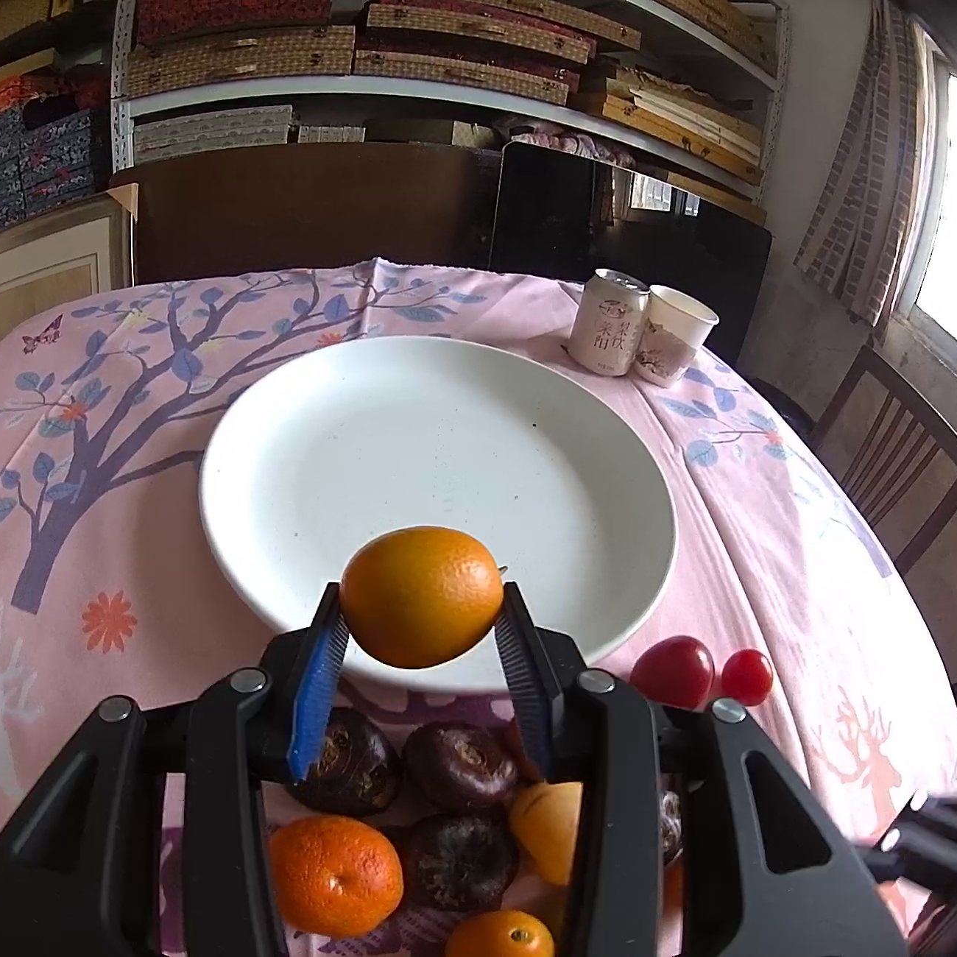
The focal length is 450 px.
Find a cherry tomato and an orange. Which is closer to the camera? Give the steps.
Cherry tomato: at (673, 673), depth ≈ 15.7 cm
Orange: at (419, 592), depth ≈ 9.6 cm
Comparison: 9.6 < 15.7
Answer: orange
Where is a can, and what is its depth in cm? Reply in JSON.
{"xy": [608, 324], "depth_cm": 35.3}
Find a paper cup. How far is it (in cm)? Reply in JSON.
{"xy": [677, 327], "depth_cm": 33.9}
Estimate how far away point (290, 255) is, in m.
0.93
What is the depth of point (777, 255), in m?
0.98
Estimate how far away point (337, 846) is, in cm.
10.2
